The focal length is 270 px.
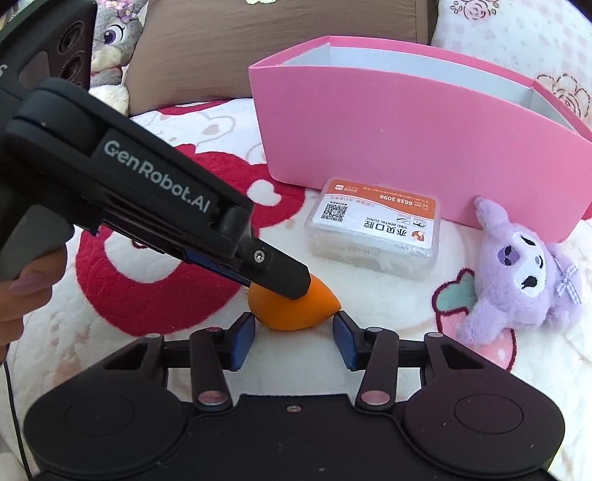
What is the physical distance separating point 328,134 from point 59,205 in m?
0.17

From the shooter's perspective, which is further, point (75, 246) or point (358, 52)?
point (358, 52)

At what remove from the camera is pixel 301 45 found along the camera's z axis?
0.22m

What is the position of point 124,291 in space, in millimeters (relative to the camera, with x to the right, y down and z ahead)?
(-130, 27, 183)

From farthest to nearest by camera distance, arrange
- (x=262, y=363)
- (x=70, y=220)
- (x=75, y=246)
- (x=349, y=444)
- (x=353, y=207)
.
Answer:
(x=75, y=246) → (x=353, y=207) → (x=262, y=363) → (x=70, y=220) → (x=349, y=444)

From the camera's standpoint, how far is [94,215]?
88mm

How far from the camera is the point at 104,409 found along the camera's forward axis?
0.149ft

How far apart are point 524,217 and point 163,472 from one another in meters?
0.25

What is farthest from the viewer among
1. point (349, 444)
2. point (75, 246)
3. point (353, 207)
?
point (75, 246)

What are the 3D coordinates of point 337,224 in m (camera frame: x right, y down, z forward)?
(0.029, -0.021, 0.175)

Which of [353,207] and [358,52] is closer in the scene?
[353,207]

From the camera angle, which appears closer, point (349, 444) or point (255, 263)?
point (349, 444)

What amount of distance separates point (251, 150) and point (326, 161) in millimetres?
119

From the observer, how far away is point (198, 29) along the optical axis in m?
0.34

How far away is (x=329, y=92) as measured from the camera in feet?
0.52

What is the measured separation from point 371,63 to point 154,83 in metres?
0.41

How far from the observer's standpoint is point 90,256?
0.21m

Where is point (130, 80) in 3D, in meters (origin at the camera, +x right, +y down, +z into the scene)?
(-0.357, -0.384, 0.434)

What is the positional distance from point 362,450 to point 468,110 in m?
0.18

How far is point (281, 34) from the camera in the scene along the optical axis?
30.2 centimetres

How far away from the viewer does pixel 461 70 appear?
23.2cm

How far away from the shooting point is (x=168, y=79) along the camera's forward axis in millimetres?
410

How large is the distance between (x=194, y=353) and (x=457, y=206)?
0.20 metres
